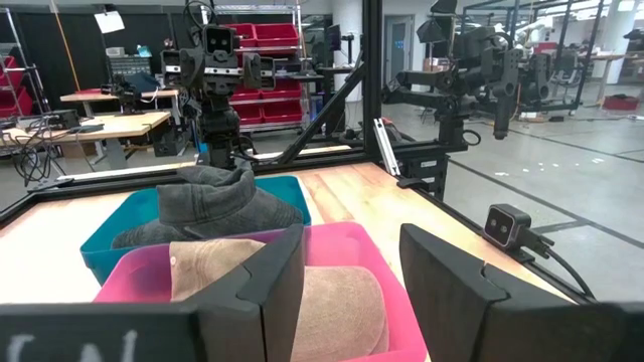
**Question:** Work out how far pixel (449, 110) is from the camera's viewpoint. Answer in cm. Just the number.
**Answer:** 87.0

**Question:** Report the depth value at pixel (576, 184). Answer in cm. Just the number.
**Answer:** 307.4

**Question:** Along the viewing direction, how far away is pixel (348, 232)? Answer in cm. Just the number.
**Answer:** 37.5

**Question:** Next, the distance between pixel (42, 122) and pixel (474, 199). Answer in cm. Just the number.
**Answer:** 321.6

